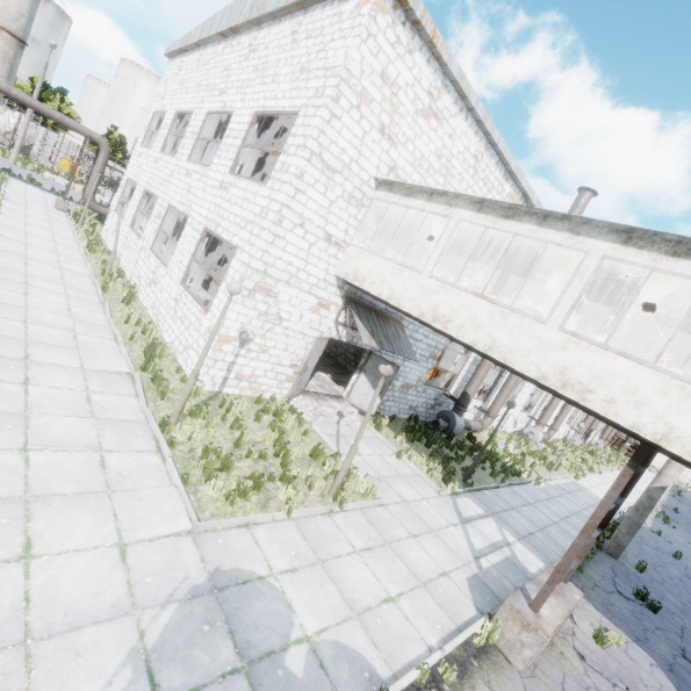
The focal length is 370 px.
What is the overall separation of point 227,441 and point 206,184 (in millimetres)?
9313

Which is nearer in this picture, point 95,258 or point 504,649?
point 504,649

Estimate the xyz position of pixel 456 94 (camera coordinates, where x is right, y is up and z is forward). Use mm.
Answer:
(3384, 7634, 11145)

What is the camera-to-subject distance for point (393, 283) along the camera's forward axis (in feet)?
31.8

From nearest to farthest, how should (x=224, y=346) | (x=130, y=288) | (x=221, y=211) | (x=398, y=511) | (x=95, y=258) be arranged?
(x=398, y=511), (x=224, y=346), (x=221, y=211), (x=130, y=288), (x=95, y=258)

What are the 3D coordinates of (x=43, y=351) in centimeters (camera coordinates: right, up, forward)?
(-679, -12, 837)

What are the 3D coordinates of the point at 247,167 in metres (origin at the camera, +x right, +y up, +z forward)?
(-6.89, 12.57, 26.00)

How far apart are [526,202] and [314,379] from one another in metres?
11.8

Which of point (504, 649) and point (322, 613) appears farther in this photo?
point (504, 649)

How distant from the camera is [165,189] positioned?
630 inches

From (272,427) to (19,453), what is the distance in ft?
17.2

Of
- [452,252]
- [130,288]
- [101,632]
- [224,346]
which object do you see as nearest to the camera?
[101,632]

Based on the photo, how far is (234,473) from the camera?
302 inches

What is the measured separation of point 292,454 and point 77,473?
4392 mm

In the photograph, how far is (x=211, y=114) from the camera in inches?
574

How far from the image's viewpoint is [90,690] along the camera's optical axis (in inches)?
142

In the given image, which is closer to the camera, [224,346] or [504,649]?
[504,649]

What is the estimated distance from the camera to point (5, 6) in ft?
239

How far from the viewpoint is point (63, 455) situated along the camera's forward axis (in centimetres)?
598

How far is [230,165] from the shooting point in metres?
12.0

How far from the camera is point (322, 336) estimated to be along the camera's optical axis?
12.2 meters

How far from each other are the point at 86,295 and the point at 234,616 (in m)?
11.9

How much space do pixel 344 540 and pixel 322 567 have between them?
1.00 metres
